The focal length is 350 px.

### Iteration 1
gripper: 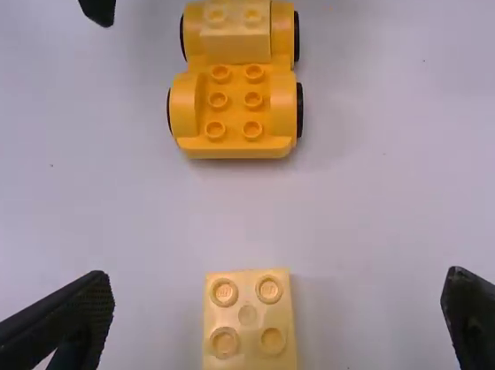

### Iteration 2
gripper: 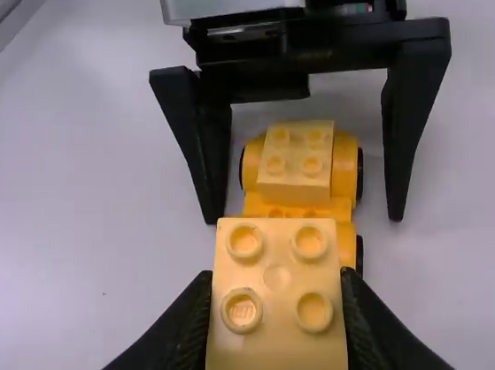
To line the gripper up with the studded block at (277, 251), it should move 0.0 inches right and 0.5 inches up.
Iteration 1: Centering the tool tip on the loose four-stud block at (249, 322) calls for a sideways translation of 0.4 inches left.
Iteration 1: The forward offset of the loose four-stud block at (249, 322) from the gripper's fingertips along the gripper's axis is 0.5 inches.
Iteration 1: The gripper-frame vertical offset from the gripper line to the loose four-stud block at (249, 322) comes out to 1.2 inches down.
